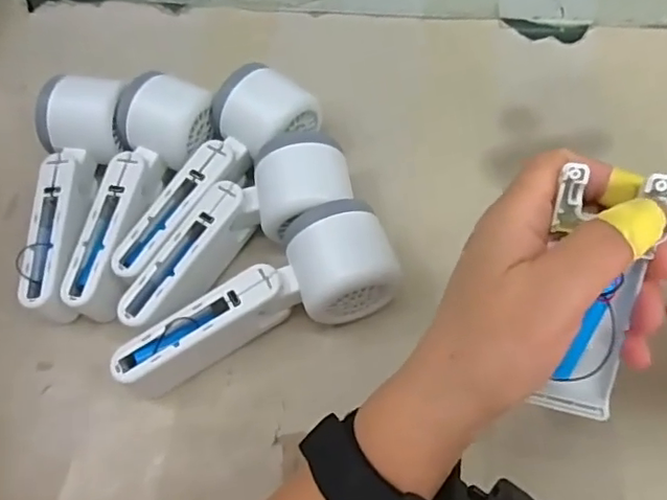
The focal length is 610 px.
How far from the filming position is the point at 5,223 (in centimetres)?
41.3

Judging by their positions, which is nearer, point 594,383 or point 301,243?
point 594,383

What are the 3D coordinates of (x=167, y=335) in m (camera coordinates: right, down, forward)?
(-0.092, 0.047, 0.335)

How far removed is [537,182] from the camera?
244 millimetres

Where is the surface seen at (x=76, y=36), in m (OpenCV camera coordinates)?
(-0.205, -0.170, 0.469)

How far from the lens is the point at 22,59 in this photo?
0.466 metres

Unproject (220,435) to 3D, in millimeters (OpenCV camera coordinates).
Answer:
(-65, 105, 348)

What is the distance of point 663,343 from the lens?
0.349 metres

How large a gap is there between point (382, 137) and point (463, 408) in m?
0.239

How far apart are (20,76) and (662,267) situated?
0.455 m

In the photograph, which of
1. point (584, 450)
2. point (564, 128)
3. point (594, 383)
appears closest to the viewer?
point (594, 383)

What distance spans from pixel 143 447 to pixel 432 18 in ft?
1.165

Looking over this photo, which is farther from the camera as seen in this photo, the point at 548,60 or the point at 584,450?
the point at 548,60

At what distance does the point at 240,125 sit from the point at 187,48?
4.58 inches

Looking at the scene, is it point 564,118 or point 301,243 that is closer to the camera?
point 301,243

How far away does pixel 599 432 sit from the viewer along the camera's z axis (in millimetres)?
337

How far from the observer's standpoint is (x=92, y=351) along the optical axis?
1.232 ft

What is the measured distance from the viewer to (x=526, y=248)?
231 millimetres

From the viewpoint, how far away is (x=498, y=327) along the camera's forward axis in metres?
0.225

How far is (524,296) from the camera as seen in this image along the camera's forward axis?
0.222 meters

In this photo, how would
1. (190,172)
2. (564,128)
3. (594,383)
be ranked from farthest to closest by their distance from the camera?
1. (564,128)
2. (190,172)
3. (594,383)

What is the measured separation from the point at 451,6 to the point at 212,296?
29.0cm

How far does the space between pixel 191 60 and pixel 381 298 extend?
244 mm
